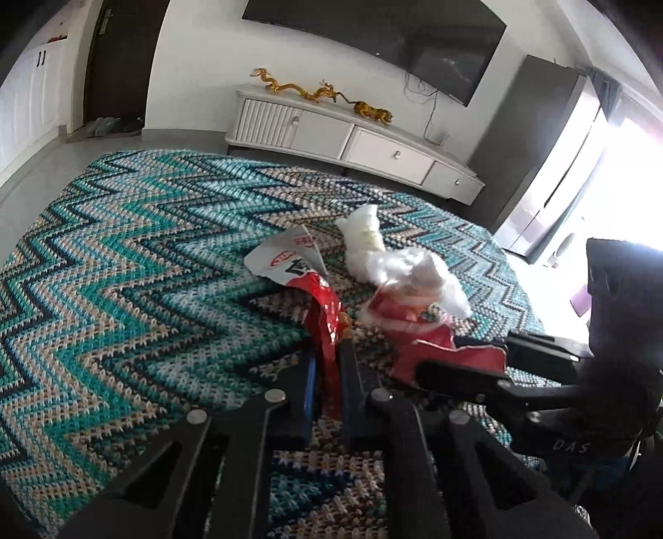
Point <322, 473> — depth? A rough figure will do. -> Estimated at 9 centimetres.
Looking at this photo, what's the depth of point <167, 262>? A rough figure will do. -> Its depth is about 14 centimetres.
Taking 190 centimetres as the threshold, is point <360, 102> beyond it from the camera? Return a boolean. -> false
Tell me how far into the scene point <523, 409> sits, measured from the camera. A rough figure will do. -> Depth: 7 centimetres.
